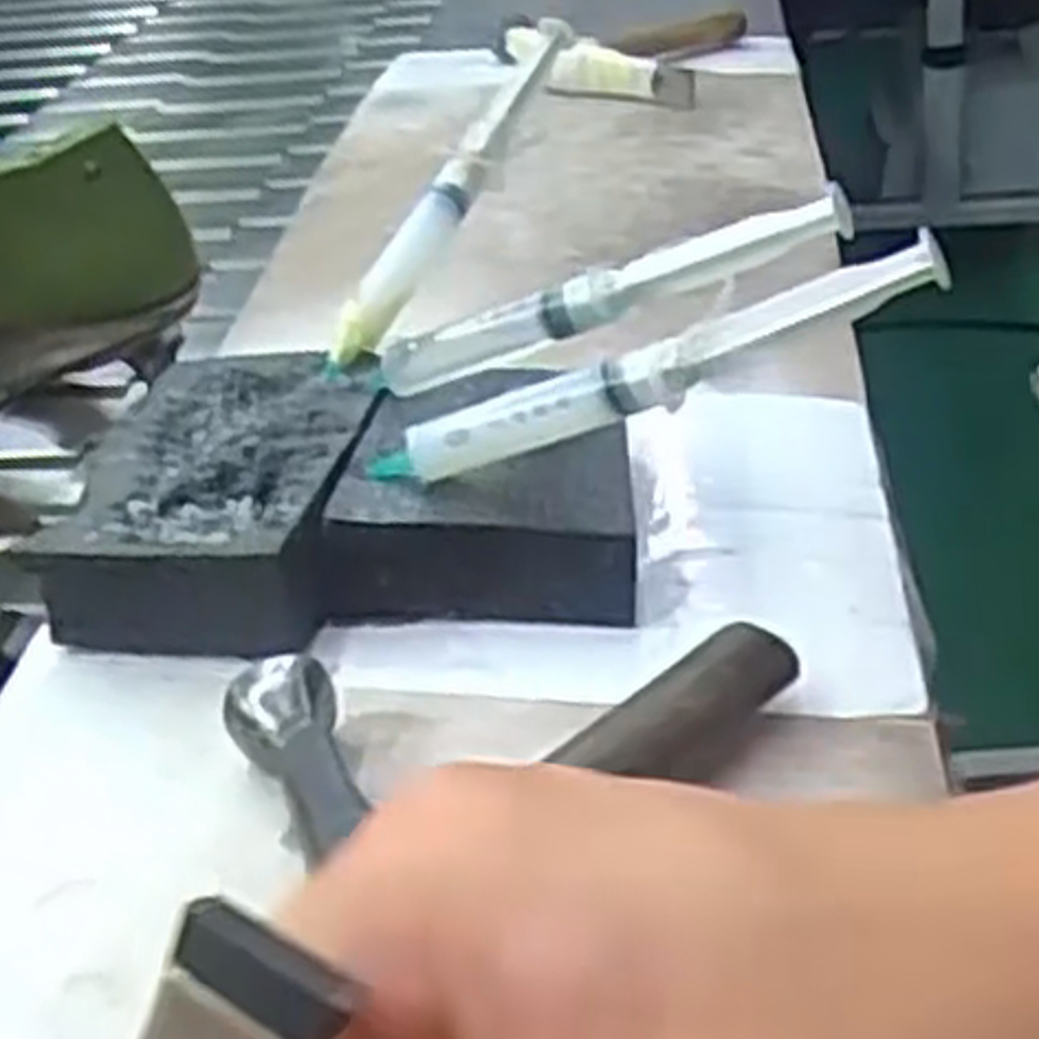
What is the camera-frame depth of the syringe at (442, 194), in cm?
55.1
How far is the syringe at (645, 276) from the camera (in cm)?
46.1
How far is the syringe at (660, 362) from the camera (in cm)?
41.4
